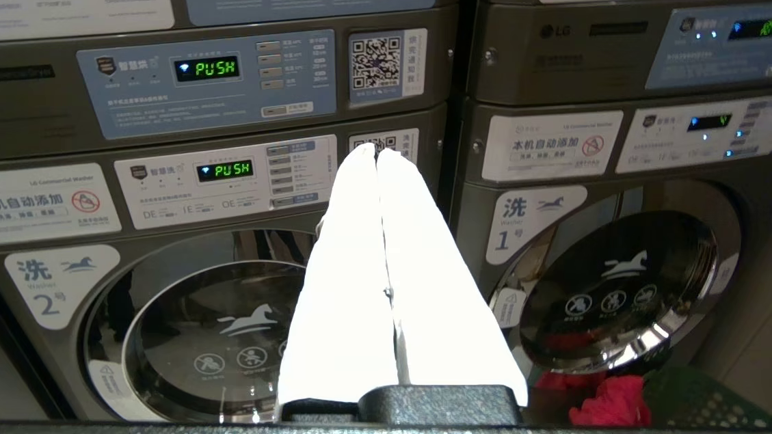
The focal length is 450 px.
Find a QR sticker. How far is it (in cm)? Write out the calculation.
Pixel: (375, 52)
Endpoints: (351, 62), (401, 62)
Size in pixels = 401 − 351 = 50 px
Physical size ≈ 6.4 cm
Depth = focal length × physical size / size in pixels = 450 × 6.4 / 50 = 57.6 cm
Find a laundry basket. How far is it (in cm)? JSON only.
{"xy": [691, 402], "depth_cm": 101.3}
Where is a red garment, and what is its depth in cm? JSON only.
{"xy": [618, 409], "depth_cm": 92.8}
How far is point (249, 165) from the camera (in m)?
0.586
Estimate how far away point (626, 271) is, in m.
0.848
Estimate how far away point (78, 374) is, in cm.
73.4
